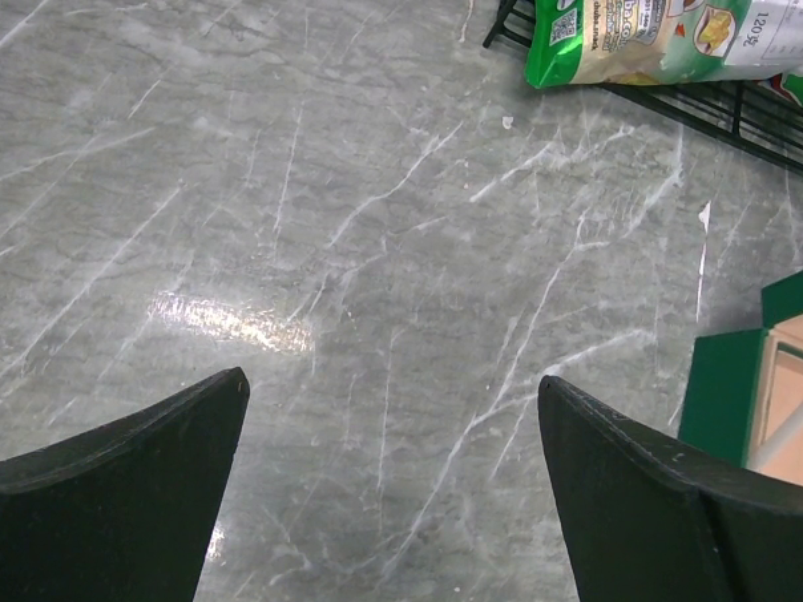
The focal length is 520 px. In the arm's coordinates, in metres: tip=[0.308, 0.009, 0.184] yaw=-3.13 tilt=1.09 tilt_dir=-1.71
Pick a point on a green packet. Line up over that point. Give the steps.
Green packet: pixel (588, 40)
Going straight down, the gripper lands at: (323, 402)
Gap right in the image ≈ 0.142 m
Gap up in the image ≈ 0.216 m
Image right, in the arm's axes = (cos(yaw), sin(yaw)) = (cos(-3.13), sin(-3.13)) = (-1.000, -0.012)
Image up, in the arm's axes = (-sin(yaw), cos(yaw)) = (0.012, -1.000)
Move = gap right × image right + gap up × image up = 0.142 × (-1.000, -0.012) + 0.216 × (0.012, -1.000) = (-0.139, -0.218) m
Goal = tip + move = (0.308, 0.009) + (-0.139, -0.218) = (0.169, -0.209) m
Length of the move = √((-0.139)² + (-0.218)²) = 0.259 m
Lined up to begin with (within 0.02 m)? 0.259 ≥ 0.02, so no
